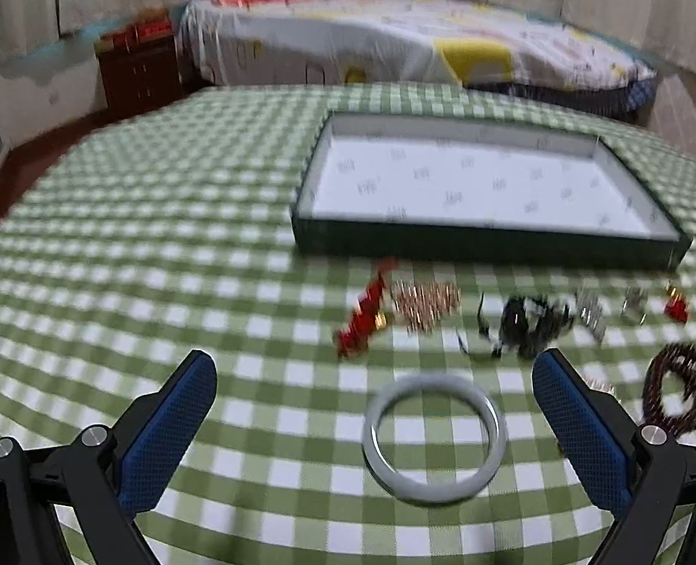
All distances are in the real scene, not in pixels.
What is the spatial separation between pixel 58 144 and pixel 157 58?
2.569ft

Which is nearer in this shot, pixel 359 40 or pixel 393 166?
pixel 393 166

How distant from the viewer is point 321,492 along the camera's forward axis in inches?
6.07

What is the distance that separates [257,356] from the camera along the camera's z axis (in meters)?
0.209

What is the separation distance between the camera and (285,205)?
0.313 m

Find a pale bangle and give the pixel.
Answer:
(432, 439)

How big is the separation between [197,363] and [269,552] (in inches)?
3.81

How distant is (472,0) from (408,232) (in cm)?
225.7

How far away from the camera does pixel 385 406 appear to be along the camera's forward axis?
0.186m

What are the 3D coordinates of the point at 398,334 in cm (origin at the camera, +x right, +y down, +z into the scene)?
(2.9, 3.1, 22.0)

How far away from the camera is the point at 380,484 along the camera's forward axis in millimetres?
156

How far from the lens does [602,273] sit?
0.250 metres

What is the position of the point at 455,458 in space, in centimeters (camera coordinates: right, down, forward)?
(4.9, 8.5, 16.4)

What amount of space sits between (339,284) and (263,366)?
2.98 inches

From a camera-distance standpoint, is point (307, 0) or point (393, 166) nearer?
point (393, 166)

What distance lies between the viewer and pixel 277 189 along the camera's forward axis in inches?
13.07

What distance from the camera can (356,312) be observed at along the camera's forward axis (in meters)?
0.216
